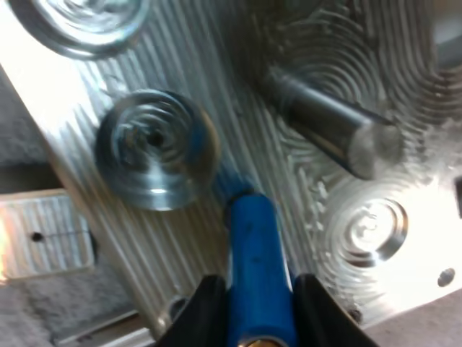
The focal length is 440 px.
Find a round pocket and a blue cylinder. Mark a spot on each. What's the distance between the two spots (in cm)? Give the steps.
Round pocket: at (155, 148), depth ~ 15.0 cm
Blue cylinder: at (256, 268), depth ~ 10.4 cm
Difference across the image ~ 4.5 cm
Depth difference = 15.0 - 10.4 = 4.6 cm
Straight-line distance = sqrt(difference across the image**2 + depth difference**2) = sqrt(4.5**2 + 4.6**2) = 6.4 cm
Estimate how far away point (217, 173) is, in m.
0.154
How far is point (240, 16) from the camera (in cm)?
13.5
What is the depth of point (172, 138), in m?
0.149
